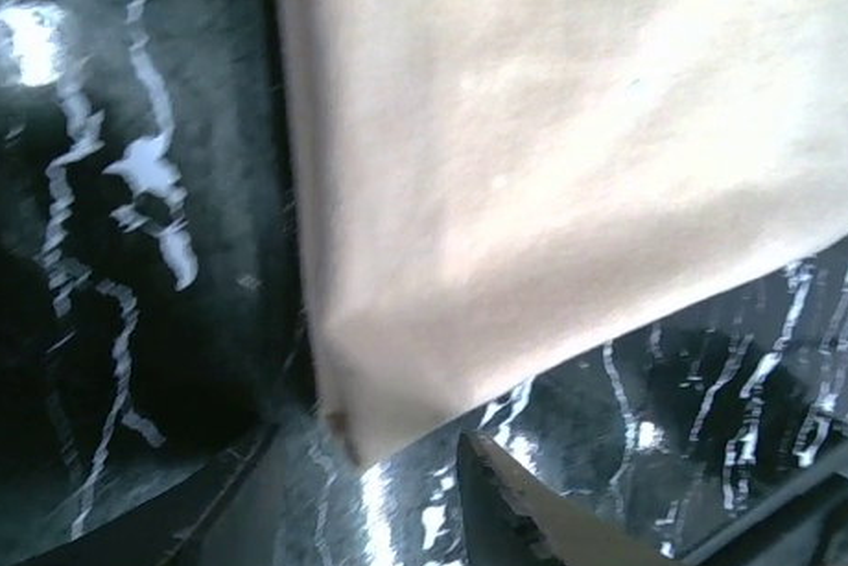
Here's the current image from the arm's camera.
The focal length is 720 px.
Along the gripper's pointing direction, the cloth at (577, 120) lies ahead of the fingertips by 0.054 m.
Seen from the wrist camera, the cloth at (577, 120) is offset from the fingertips by 0.044 m to the right.
